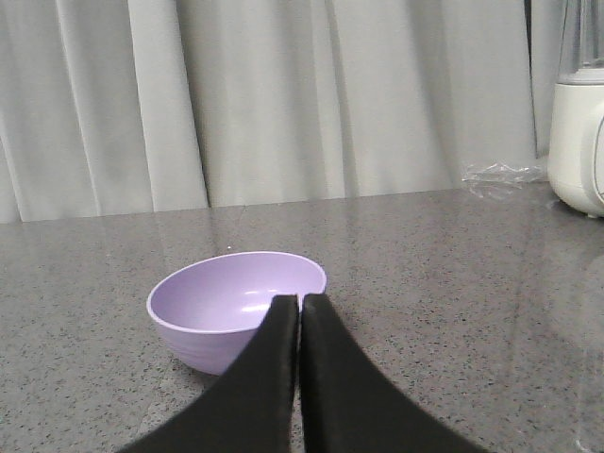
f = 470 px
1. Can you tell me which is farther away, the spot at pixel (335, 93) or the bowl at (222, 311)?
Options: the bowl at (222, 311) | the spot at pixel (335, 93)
the spot at pixel (335, 93)
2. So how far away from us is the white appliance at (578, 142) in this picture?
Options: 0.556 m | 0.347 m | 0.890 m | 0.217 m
0.556 m
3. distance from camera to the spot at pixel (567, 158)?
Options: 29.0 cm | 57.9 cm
57.9 cm
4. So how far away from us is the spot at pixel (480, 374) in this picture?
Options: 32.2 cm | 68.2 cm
32.2 cm
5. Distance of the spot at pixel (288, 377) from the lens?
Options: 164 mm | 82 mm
82 mm
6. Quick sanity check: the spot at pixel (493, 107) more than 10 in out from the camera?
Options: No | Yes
Yes
